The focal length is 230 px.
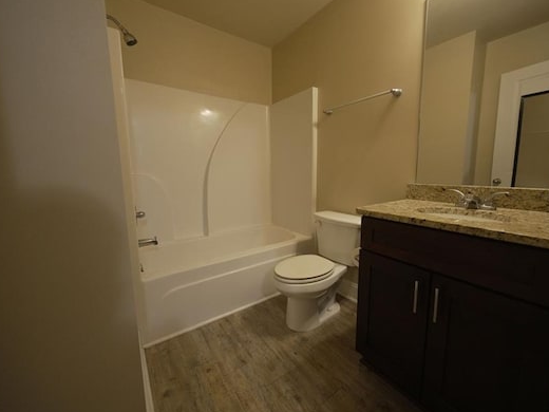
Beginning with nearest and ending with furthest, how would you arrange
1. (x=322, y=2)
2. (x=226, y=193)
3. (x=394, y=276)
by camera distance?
(x=394, y=276) → (x=322, y=2) → (x=226, y=193)

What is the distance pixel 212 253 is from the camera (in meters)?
2.33

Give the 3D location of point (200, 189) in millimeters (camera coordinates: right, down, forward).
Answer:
(-708, -161, 2313)

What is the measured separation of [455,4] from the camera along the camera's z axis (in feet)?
3.82

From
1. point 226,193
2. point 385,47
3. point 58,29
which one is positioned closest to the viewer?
point 58,29

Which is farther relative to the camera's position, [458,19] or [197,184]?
[197,184]

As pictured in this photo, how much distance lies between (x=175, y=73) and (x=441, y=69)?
2027mm

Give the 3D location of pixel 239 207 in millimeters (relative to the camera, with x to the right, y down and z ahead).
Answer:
(-363, 15, 2523)

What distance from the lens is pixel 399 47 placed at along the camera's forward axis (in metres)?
1.40

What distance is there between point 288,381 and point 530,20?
204cm

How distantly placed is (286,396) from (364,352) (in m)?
0.43

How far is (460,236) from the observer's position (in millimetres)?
760

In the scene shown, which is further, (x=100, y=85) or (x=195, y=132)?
(x=195, y=132)

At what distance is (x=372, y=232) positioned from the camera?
1.06m

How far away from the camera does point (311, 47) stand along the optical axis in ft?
6.55

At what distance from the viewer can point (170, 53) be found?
204 cm

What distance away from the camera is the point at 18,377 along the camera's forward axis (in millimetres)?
559

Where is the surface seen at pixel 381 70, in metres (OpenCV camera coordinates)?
(0.73, -0.92, 1.50)

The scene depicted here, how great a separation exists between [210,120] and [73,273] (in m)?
1.96

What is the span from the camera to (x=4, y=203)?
0.51m

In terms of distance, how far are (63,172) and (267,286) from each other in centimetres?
162

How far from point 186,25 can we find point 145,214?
1678 mm

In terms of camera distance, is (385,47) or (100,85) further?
(385,47)
